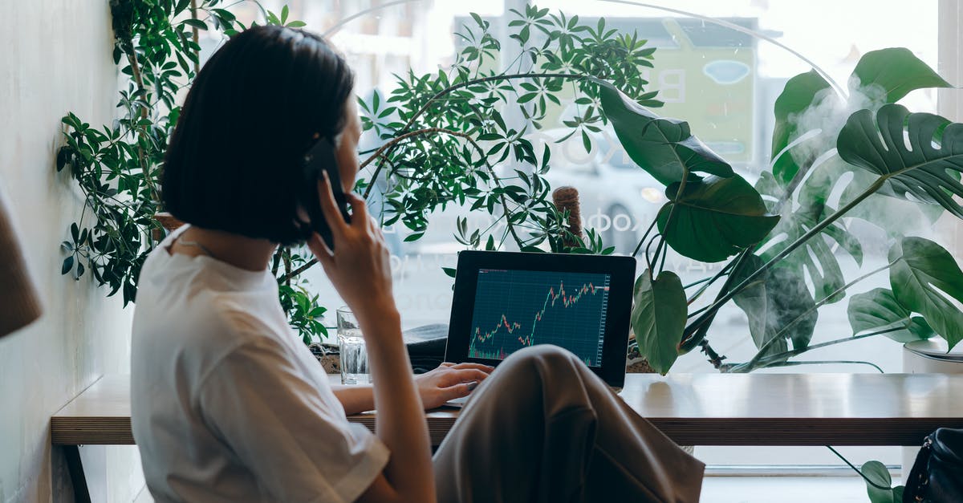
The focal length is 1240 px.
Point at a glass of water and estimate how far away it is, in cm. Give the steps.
Position in the image: (351, 350)
Endpoints: (343, 306), (357, 383)
Apparent size = √((357 - 343)² + (383 - 306)²) = 78 px
Actual size ≈ 12.7 cm
Distance = focal length · actual size / apparent size = 1240 · 12.7 / 78 = 201.9 cm
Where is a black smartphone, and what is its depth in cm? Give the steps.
Position in the image: (310, 187)
Endpoints: (319, 139), (327, 247)
Apparent size = √((327 - 319)² + (247 - 139)²) = 108 px
Actual size ≈ 12.4 cm
Distance = focal length · actual size / apparent size = 1240 · 12.4 / 108 = 142.4 cm
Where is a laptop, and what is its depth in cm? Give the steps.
Position in the image: (541, 308)
Endpoints: (453, 305), (630, 310)
Apparent size = √((630 - 453)² + (310 - 305)²) = 177 px
Actual size ≈ 28.8 cm
Distance = focal length · actual size / apparent size = 1240 · 28.8 / 177 = 201.8 cm
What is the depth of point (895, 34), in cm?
279.7
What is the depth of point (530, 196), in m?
2.18
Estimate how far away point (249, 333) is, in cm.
132.7
